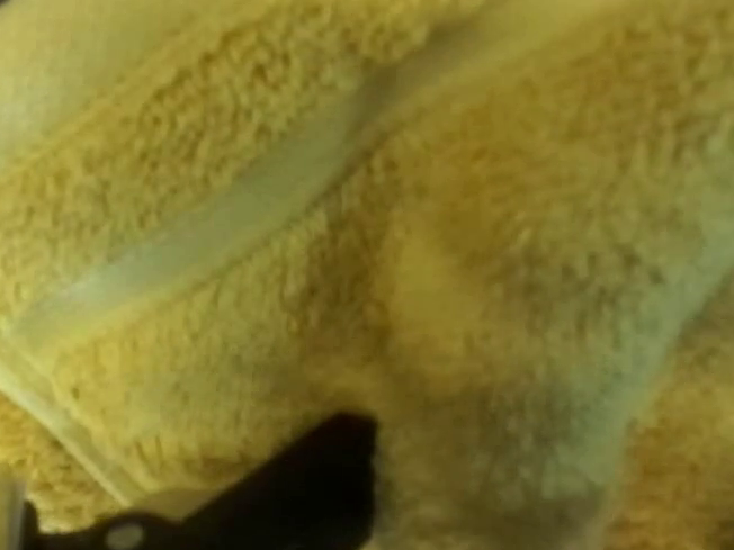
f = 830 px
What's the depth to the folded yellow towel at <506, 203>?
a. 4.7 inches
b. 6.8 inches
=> a
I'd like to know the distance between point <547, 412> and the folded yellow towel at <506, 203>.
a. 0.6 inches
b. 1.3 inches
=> b
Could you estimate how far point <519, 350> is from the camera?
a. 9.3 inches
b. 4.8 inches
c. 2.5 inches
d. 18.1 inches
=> b
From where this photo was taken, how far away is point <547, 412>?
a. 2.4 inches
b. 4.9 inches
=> b
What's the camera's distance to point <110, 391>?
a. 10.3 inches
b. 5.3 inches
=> b
